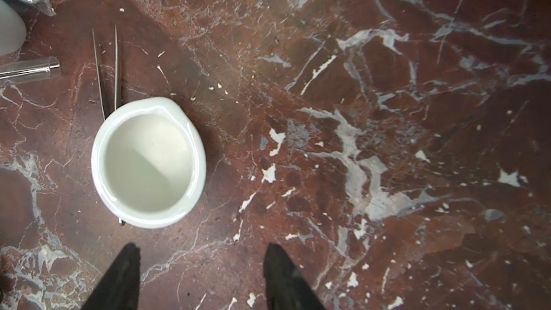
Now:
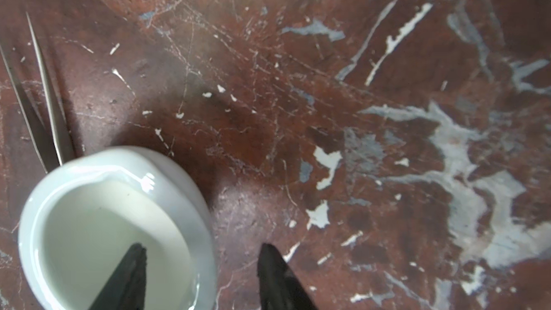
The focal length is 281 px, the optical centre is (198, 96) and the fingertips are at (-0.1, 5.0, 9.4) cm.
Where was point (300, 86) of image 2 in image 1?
[264, 90]
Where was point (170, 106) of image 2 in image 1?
[188, 92]
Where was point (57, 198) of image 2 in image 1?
[122, 122]
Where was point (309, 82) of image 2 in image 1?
[269, 89]
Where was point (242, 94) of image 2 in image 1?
[231, 91]
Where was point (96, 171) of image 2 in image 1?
[149, 107]
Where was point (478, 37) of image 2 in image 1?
[359, 77]
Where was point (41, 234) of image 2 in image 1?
[106, 145]
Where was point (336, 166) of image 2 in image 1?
[282, 142]
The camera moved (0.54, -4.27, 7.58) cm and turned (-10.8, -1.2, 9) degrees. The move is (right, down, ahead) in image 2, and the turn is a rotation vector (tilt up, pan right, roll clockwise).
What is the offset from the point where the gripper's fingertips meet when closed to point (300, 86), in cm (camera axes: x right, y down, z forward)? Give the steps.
Match in image 1: (264, 90)
Lens distortion: small
With the camera's turn undone = (264, 90) rotated by (10.8, 1.2, -9) degrees = (266, 25)
Shift in y = 25 - 86 = -61 px
Pixels from centre = 25 - 96 = -71 px
Depth = (focal length × move down - pixels from centre × move ahead) / shift = (281 × (-4.27) - (-71) × 7.58) / (-61) = (-1199.87 - (-538.18)) / (-61) = -661.69 / (-61) = 10.8 cm
Right of the camera = (x - centre x) × depth / focal length = (300 - 198) × 10.8 / 281 = 3.9 cm
Down from the camera = (y - centre y) × depth / focal length = (86 - 96) × 10.8 / 281 = -0.4 cm
From the fingertips = (right, down, depth) - fingertips = (3.9, -0.4, 10.8) - (-0.1, 5.0, 9.4) = (4.0, -5.4, 1.4) cm
Between the fingers? no
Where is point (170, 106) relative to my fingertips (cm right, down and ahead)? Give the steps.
Match in image 1: (188, 92)
Lens distortion: small
With the camera's turn undone = (188, 92) rotated by (10.8, 1.2, -9) degrees = (189, 40)
Shift in y = 40 - 106 = -66 px
Pixels from centre = 40 - 96 = -56 px
Depth = (focal length × move down - pixels from centre × move ahead) / shift = (281 × (-4.27) - (-56) × 7.58) / (-66) = (-1199.87 - (-424.48)) / (-66) = -775.39 / (-66) = 11.7 cm
Right of the camera = (x - centre x) × depth / focal length = (170 - 198) × 11.7 / 281 = -1.2 cm
Down from the camera = (y - centre y) × depth / focal length = (106 - 96) × 11.7 / 281 = 0.4 cm
From the fingertips = (right, down, depth) - fingertips = (-1.2, 0.4, 11.7) - (-0.1, 5.0, 9.4) = (-1.1, -4.6, 2.3) cm
Between the fingers? no
